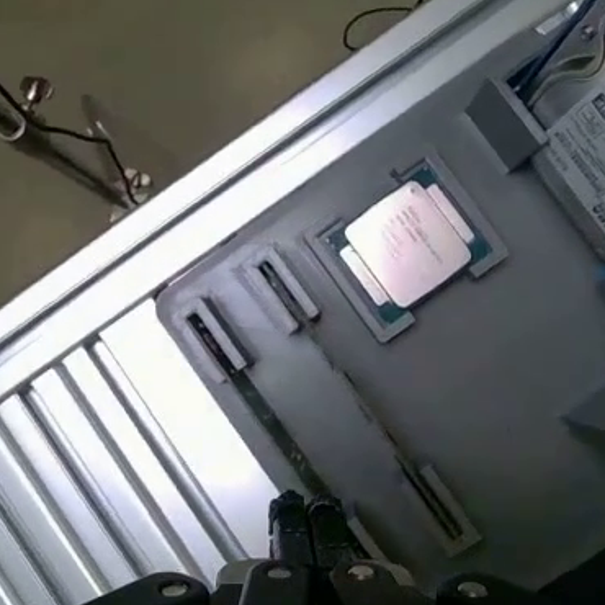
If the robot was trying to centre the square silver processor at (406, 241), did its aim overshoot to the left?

yes

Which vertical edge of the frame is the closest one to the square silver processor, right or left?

right

